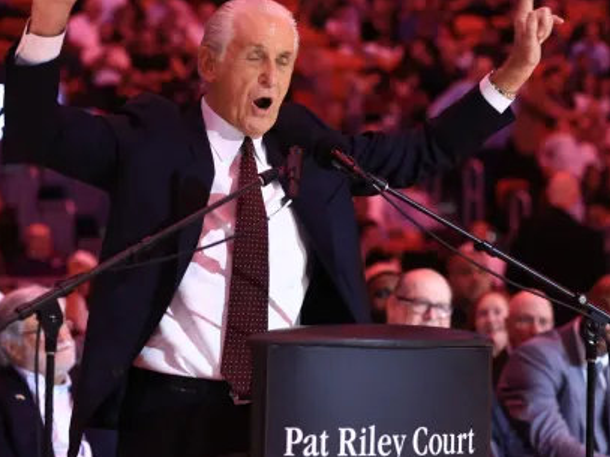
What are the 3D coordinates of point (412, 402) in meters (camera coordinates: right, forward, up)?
(0.18, 5.95, -0.29)

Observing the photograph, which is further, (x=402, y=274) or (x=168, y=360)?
(x=402, y=274)

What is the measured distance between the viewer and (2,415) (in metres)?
10.5

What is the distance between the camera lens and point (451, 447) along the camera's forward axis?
6.04m

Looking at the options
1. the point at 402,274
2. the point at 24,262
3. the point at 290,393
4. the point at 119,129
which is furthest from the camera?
the point at 24,262

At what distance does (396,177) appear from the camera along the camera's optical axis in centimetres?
735

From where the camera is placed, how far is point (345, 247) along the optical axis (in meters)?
6.99

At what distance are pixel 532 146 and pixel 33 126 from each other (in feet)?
64.0

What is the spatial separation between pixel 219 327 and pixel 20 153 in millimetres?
517

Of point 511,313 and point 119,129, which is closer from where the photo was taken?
point 119,129

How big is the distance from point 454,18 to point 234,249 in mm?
25855

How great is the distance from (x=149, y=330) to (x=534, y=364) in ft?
16.5

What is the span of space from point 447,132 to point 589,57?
24451 millimetres

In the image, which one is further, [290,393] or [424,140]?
[424,140]

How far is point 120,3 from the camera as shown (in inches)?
1142

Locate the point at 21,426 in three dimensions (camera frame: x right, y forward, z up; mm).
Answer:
(-847, 10496, -592)

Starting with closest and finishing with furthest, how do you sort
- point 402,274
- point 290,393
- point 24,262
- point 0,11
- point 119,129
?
point 290,393, point 119,129, point 402,274, point 24,262, point 0,11

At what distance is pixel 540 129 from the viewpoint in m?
26.2

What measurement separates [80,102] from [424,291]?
12581 mm

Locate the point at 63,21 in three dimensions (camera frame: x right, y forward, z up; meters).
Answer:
(-0.44, 6.44, 0.38)

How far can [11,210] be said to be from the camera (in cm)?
2237

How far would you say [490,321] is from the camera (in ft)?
47.3

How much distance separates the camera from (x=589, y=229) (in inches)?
708
